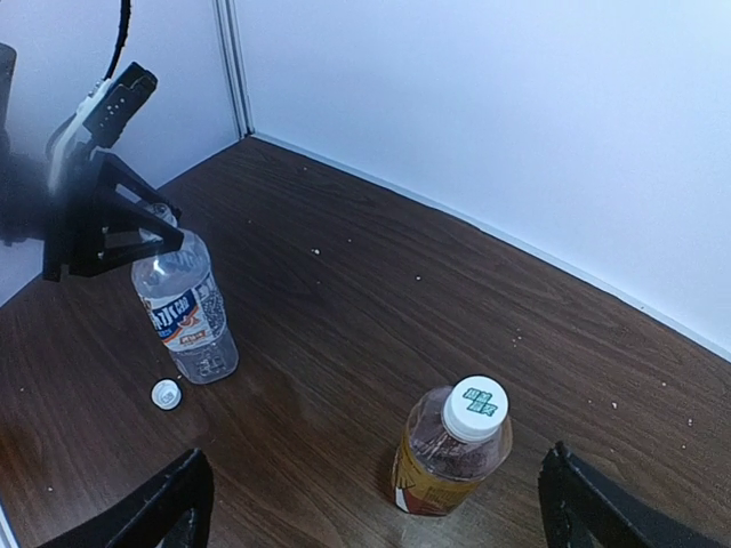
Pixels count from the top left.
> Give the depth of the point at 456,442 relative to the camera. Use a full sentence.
Relative to the camera, the point at 456,442 sits at a depth of 18.5 centimeters.
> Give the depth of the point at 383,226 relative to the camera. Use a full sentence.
Relative to the camera, the point at 383,226 sits at a depth of 54.5 centimeters.
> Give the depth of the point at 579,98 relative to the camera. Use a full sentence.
Relative to the camera, the point at 579,98 sits at a depth of 37.4 centimeters.
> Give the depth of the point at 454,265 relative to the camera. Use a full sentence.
Relative to the camera, the point at 454,265 sits at a depth of 49.2 centimeters.
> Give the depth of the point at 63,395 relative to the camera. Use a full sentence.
Relative to the camera, the point at 63,395 sits at a depth of 34.7 centimeters.
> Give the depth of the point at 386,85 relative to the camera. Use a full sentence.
Relative to the camera, the point at 386,85 sits at a depth of 52.7 centimeters.
